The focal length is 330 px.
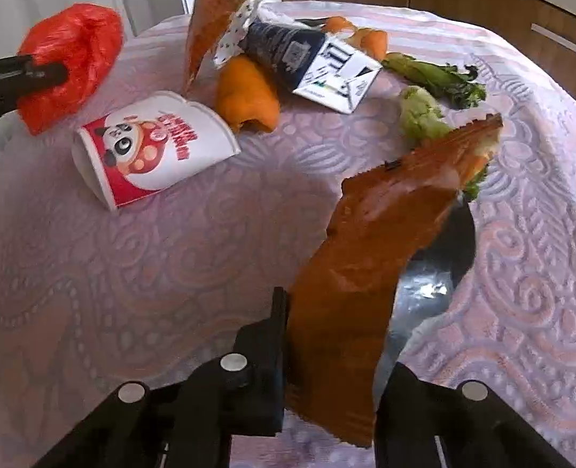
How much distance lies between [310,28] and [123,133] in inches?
4.61

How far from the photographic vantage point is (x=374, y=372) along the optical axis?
0.066m

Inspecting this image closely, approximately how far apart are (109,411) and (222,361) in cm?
3.3

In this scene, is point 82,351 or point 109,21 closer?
point 82,351

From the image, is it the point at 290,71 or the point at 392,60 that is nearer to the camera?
the point at 290,71

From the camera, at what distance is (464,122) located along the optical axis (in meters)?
0.188

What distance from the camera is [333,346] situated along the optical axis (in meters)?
0.077

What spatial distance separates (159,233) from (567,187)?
0.237 m

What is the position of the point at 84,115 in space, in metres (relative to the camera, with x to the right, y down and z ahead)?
(-0.184, -0.104, 0.241)

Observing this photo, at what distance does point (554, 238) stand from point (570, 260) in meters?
0.016

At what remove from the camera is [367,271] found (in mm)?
73

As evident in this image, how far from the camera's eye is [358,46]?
203mm

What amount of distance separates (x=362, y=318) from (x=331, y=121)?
6.09 inches

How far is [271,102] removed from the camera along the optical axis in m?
0.178

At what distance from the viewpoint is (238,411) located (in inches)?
2.66

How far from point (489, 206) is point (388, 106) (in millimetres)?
97

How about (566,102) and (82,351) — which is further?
(566,102)

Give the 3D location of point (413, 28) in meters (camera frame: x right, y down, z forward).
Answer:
(0.128, -0.213, 0.276)

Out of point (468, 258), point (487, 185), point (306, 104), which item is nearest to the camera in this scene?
point (468, 258)

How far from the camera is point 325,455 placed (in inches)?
3.83

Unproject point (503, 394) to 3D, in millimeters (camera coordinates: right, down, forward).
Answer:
(84, 65, 99)

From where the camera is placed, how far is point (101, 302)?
139 mm

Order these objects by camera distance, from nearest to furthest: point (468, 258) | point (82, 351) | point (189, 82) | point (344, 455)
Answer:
point (468, 258) < point (344, 455) < point (82, 351) < point (189, 82)
